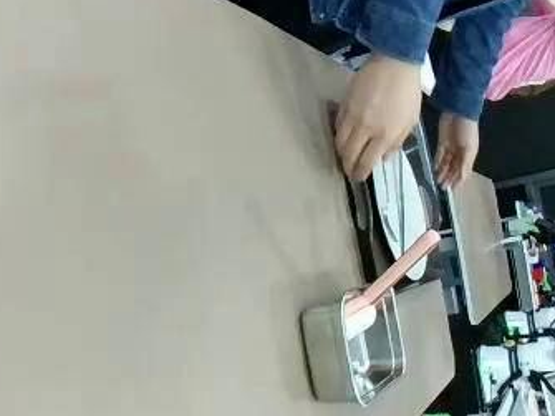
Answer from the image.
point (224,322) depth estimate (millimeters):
522
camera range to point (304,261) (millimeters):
683
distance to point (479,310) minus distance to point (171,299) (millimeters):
1670
